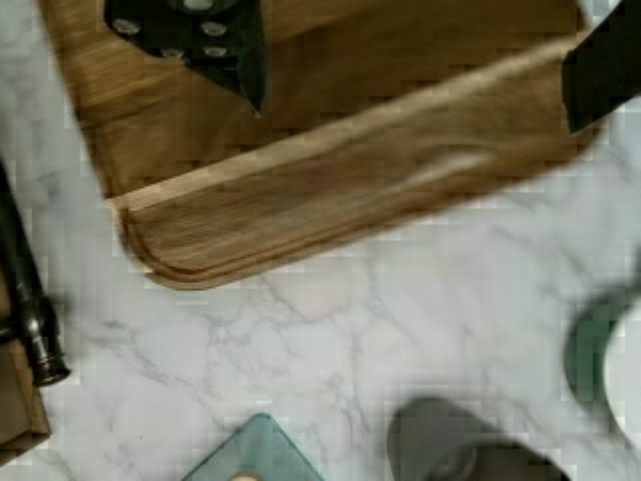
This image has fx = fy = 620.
Q: how far away is the point at 483,81 from the camera in this shot
A rough figure will do.
A: Its depth is about 475 mm.
Q: How far is the point at 1,257 from me, looking through this camera? A rough figure will do.
A: I'd estimate 394 mm.
Q: How far does the camera sit from the point at 167,135? A rough figure will do.
A: Depth: 467 mm.
Q: What depth does the camera see the point at 291,113 at? A rough figure will do.
A: Roughly 470 mm.
Q: If I'm looking through this camera, how far away is the point at 43,257? A rough figure will do.
A: The point at 43,257 sits about 473 mm away.
Q: What's the distance from my viewpoint to the point at 459,293? A rough figure will do.
A: Estimated at 482 mm.
Q: How much distance separates the camera from the point at 375,127? A rough figure will do.
A: Around 471 mm.
Q: What's the spatial distance between the point at 1,257 and the point at 167,135? A rough figure will do.
A: They're about 148 mm apart.
